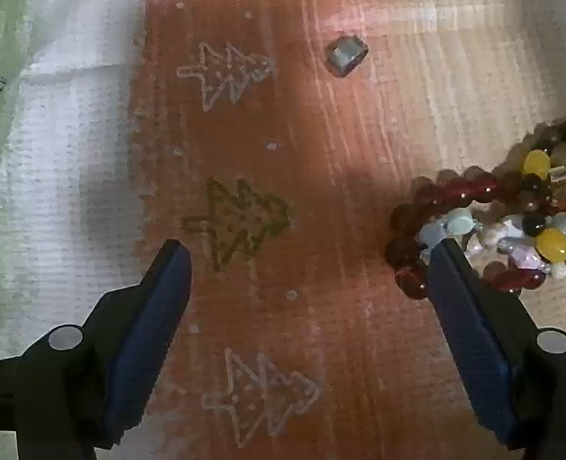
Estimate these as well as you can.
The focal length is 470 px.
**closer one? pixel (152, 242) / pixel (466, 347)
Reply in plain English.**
Pixel (466, 347) is closer to the camera.

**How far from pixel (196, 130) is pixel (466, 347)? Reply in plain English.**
approx 0.142 m

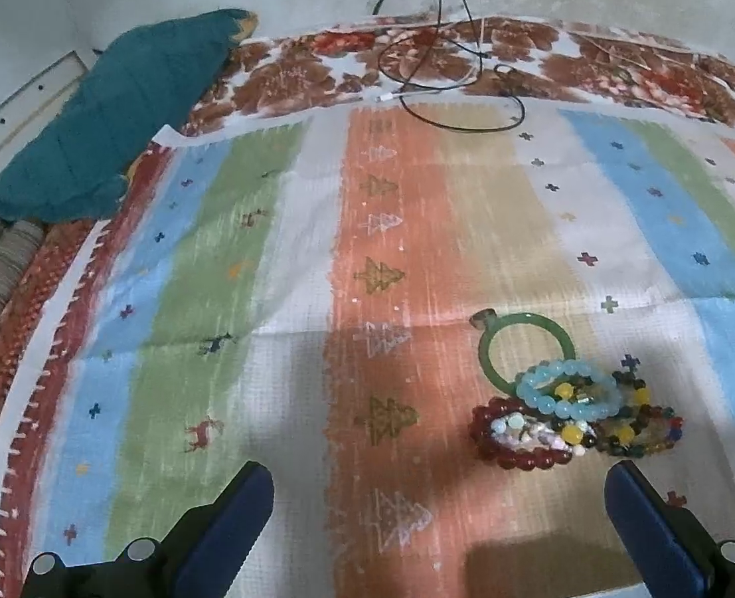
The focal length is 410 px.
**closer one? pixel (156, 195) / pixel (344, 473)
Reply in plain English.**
Pixel (344, 473) is closer to the camera.

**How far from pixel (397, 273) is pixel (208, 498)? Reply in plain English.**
approx 0.233 m

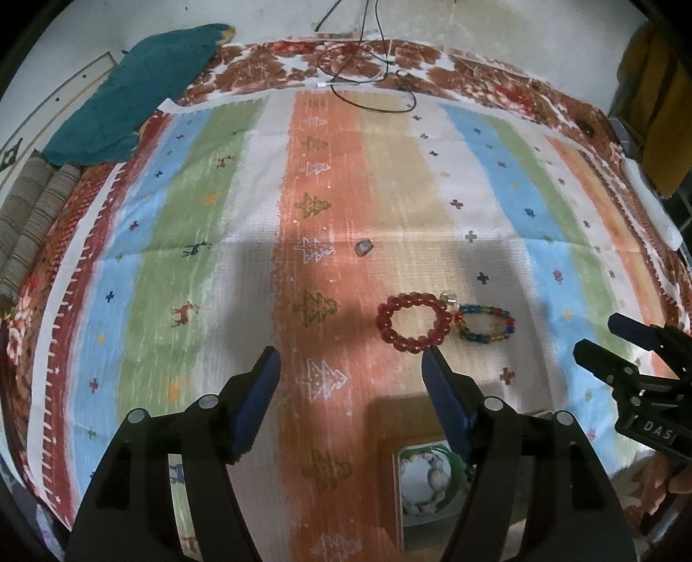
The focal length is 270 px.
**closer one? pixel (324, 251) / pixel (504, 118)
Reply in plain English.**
Pixel (324, 251) is closer to the camera.

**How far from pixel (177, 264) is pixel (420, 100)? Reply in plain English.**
approx 0.566 m

